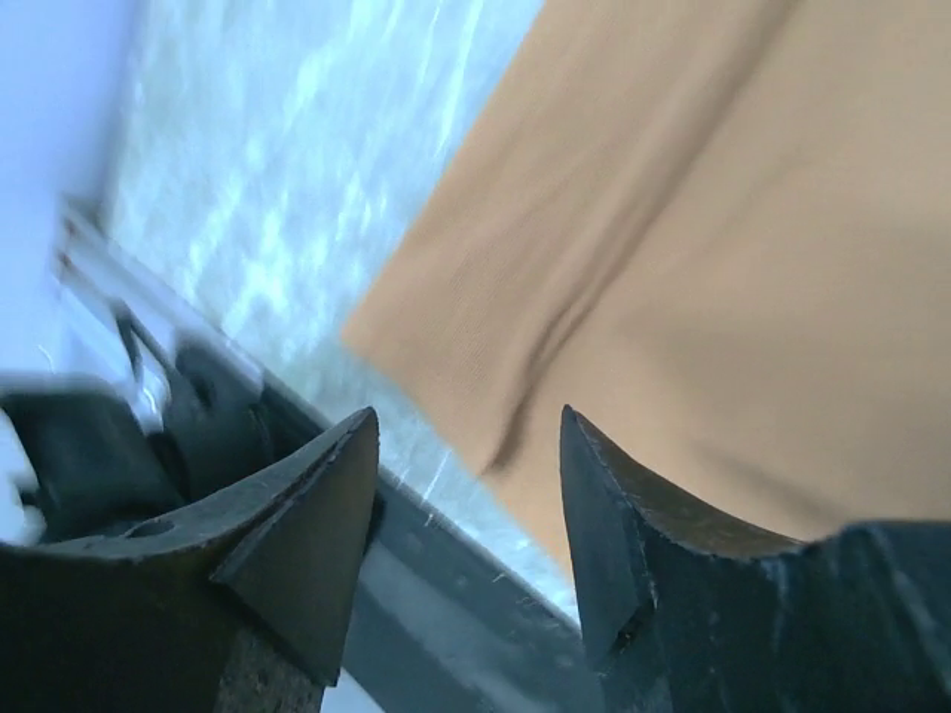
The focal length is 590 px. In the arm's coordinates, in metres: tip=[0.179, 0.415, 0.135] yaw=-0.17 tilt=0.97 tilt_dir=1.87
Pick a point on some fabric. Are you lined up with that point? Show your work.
Fabric: at (681, 236)
Where the gripper would land if lowered vertically: (630, 386)
Gap right in the picture ≈ 0.020 m
Gap up in the picture ≈ 0.060 m
Picture right, in the arm's axes = (cos(yaw), sin(yaw)) = (cos(-0.17), sin(-0.17)) = (0.986, -0.169)
Picture up, in the arm's axes = (-sin(yaw), cos(yaw)) = (0.169, 0.986)
Move = gap right × picture right + gap up × picture up = 0.020 × (0.986, -0.169) + 0.060 × (0.169, 0.986) = (0.030, 0.056) m
Target = tip + move = (0.179, 0.415) + (0.030, 0.056) = (0.209, 0.471) m
Distance to move = √(0.030² + 0.056²) = 0.064 m
Lined up (within 0.02 m)? 0.064 ≥ 0.02, so no
